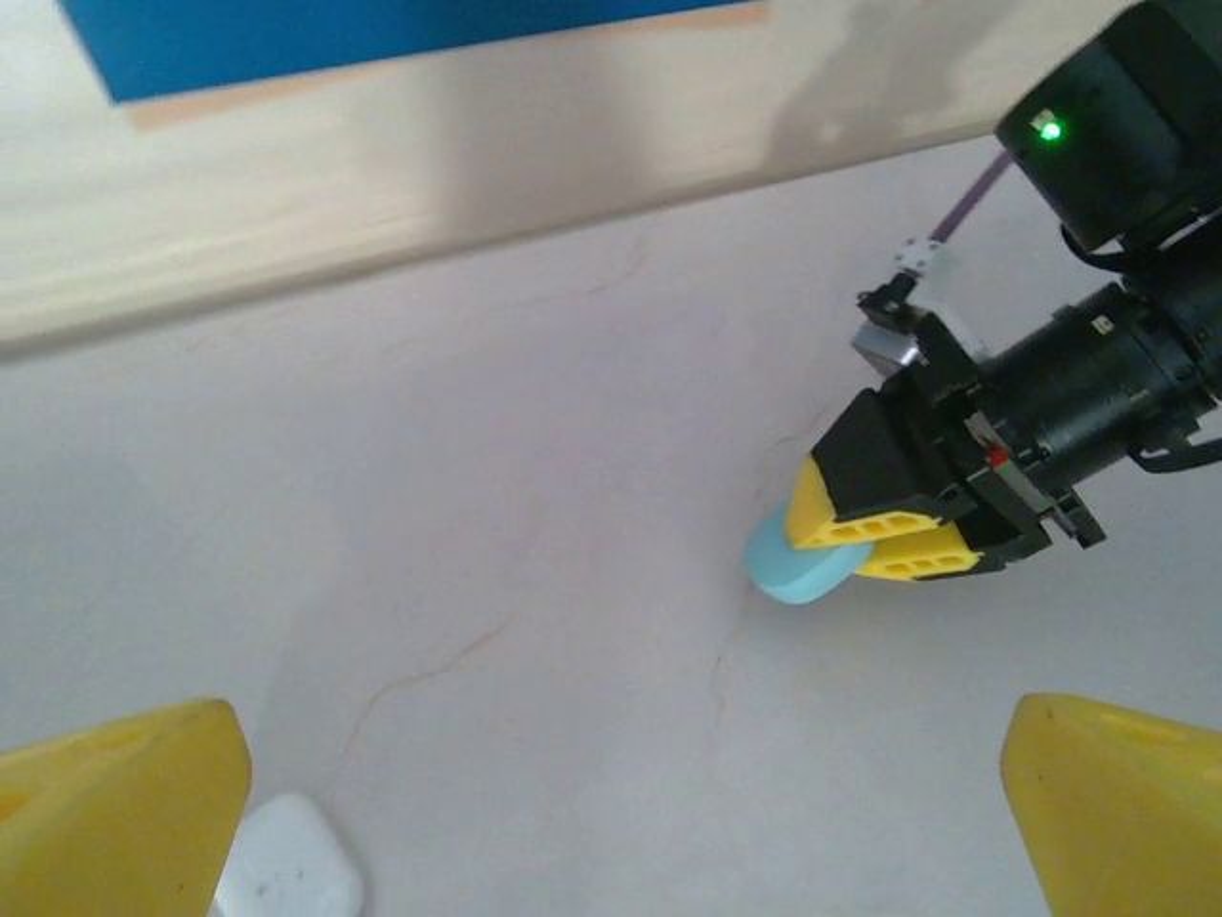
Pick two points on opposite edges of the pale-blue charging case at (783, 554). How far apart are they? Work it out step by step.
Physical span ~ 4.5 cm
Edge pixels: (751, 540), (842, 581)
Span in pixels = sqrt((842 - 751)**2 + (581 - 540)**2) = 100 px
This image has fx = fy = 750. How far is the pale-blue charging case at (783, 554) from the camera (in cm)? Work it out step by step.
Distance = focal length * physical span / span in pixels = 750 * 4.5 / 100 = 33.8 cm
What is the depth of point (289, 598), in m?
0.37
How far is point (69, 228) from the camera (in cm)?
45.3
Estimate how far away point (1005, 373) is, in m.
0.26
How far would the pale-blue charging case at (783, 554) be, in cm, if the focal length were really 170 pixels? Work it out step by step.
Distance = focal length * physical span / span in pixels = 170 * 4.5 / 100 = 7.7 cm
